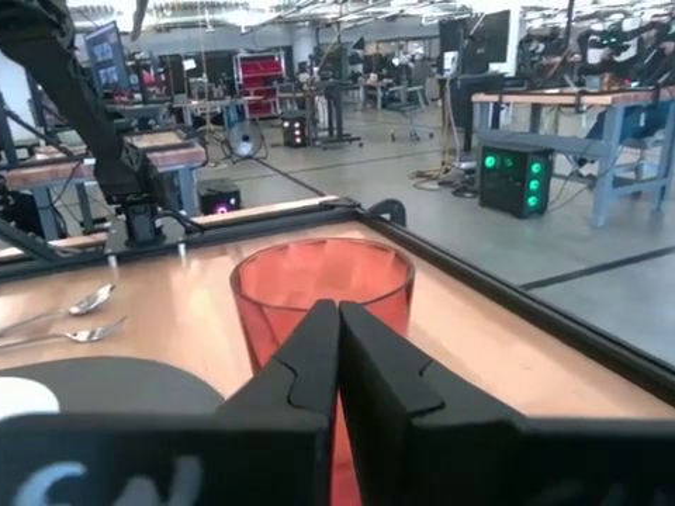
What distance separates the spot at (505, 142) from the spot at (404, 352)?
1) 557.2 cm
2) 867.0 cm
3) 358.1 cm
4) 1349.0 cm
3
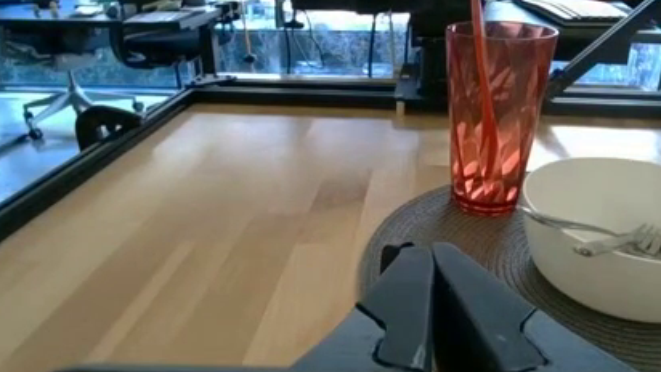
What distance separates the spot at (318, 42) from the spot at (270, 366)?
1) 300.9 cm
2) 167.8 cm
1
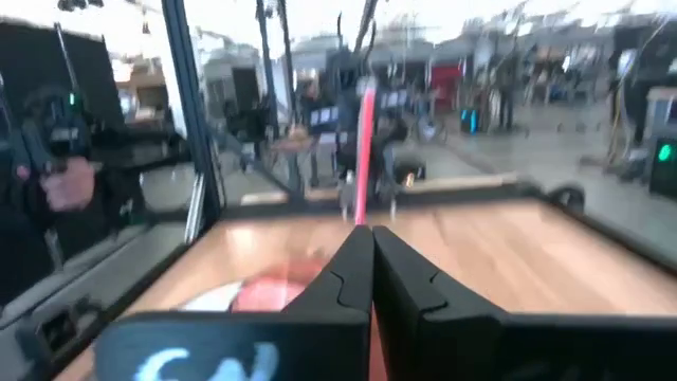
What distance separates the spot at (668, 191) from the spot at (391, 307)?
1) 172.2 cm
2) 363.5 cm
2
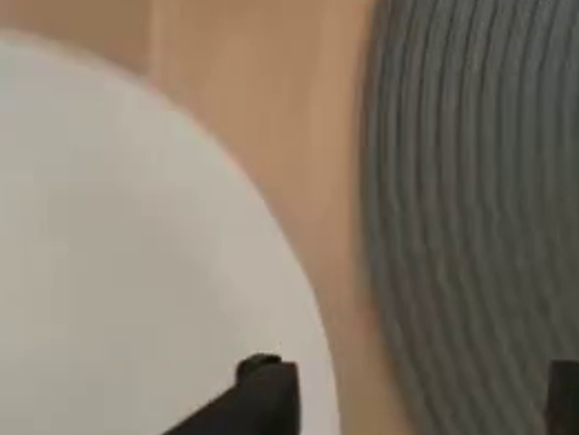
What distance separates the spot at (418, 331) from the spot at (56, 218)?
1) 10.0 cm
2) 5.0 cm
1
